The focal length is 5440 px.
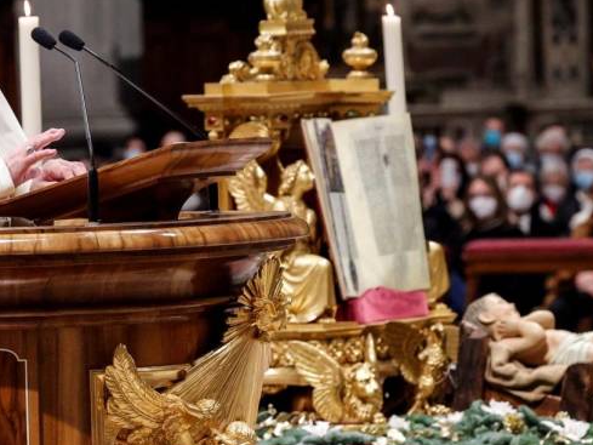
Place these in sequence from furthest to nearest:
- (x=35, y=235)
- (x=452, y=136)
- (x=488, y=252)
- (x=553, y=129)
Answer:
1. (x=452, y=136)
2. (x=553, y=129)
3. (x=488, y=252)
4. (x=35, y=235)

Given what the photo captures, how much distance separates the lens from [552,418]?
12755mm

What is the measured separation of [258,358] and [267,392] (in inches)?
232

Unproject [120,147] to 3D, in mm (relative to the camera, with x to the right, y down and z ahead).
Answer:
(-1514, -648, 46885)

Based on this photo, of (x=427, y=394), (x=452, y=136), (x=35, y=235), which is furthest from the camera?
(x=452, y=136)

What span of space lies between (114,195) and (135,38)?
40329mm

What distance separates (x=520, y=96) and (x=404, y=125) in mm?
41367

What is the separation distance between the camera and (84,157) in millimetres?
46408

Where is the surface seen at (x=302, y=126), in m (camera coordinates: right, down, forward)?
(0.02, -0.26, 14.54)

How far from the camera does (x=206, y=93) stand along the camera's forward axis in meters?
15.3

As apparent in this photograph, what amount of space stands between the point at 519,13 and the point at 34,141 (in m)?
47.6

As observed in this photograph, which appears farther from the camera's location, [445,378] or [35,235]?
[445,378]

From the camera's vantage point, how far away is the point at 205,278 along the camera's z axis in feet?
28.1

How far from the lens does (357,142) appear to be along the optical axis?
47.5 ft

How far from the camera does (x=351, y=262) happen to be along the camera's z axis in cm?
1456

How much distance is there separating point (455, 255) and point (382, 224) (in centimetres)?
1796

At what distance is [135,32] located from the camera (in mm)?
49018

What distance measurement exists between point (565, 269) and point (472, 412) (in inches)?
666

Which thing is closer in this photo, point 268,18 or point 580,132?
point 268,18

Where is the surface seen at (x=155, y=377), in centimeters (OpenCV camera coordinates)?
(-22, 24, 841)

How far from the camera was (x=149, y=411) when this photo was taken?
8.32 m

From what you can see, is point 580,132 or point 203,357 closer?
point 203,357

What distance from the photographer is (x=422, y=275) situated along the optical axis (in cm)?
1491
